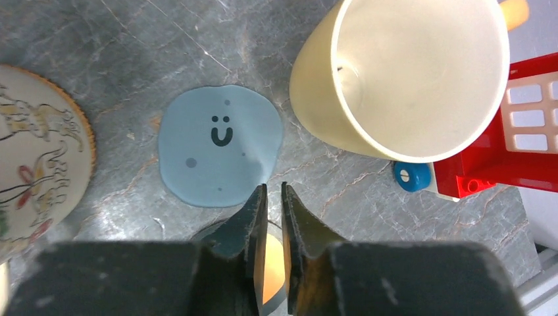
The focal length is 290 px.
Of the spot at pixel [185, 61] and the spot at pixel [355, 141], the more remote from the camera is the spot at pixel [185, 61].
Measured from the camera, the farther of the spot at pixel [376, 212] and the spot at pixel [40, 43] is the spot at pixel [376, 212].
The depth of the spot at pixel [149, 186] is 18.8 cm.
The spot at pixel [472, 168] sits 18.2 cm from the camera.
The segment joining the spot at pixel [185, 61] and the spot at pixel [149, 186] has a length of 8.6 cm.
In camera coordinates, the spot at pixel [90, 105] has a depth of 17.6 cm.
